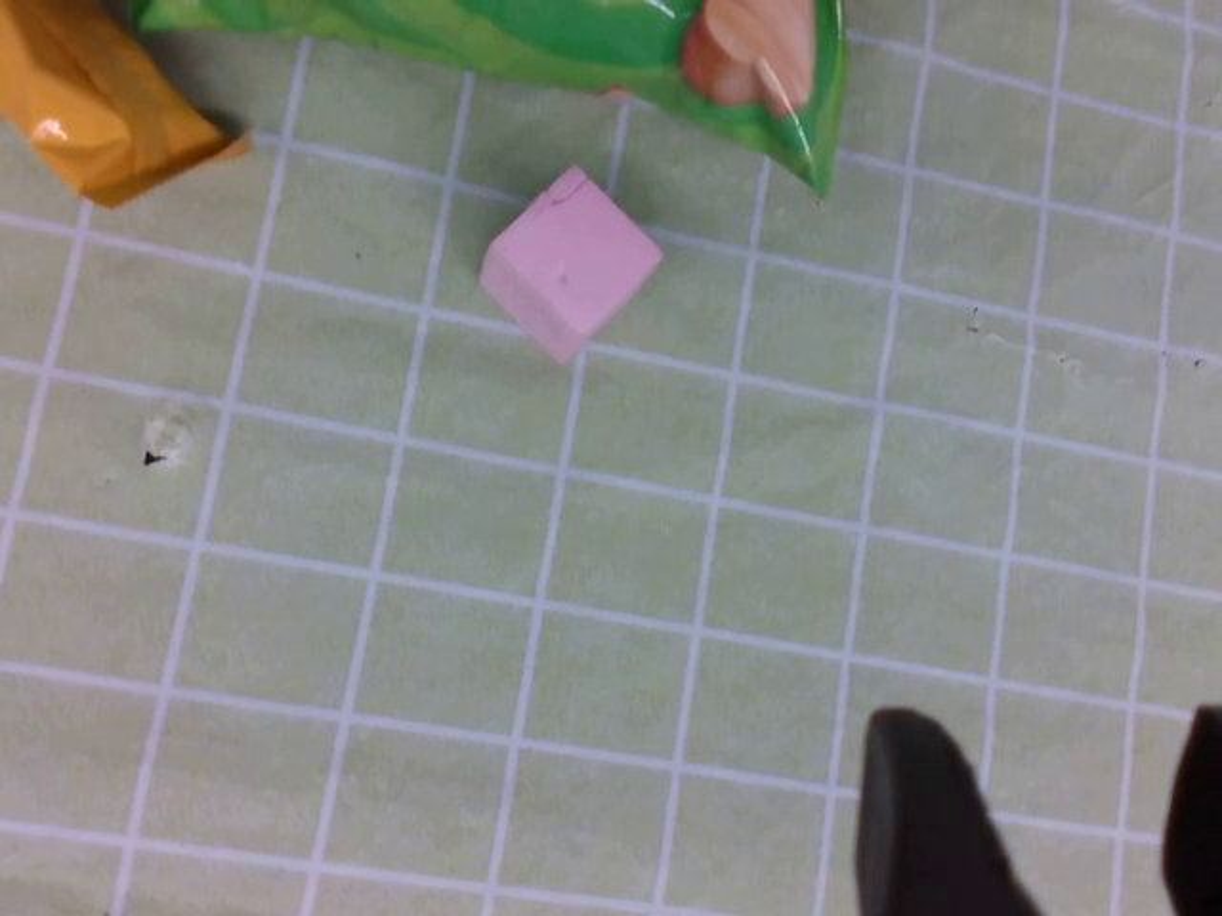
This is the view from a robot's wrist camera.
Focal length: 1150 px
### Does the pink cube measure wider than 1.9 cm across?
Yes.

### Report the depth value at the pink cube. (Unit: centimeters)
~31.4 cm.

